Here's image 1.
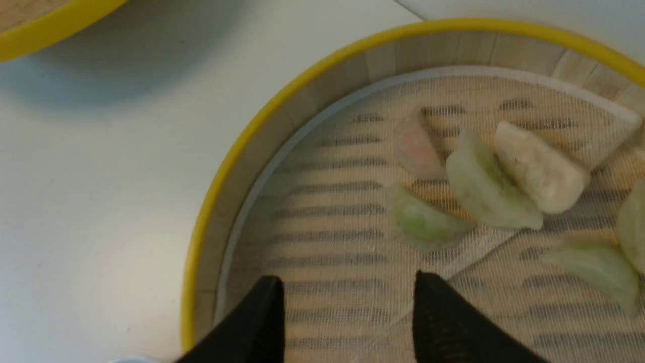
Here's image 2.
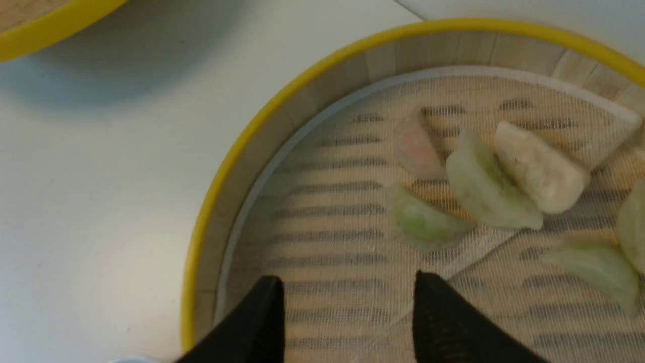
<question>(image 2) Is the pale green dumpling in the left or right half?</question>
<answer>Right</answer>
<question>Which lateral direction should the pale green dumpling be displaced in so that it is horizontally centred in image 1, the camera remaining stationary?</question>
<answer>Left</answer>
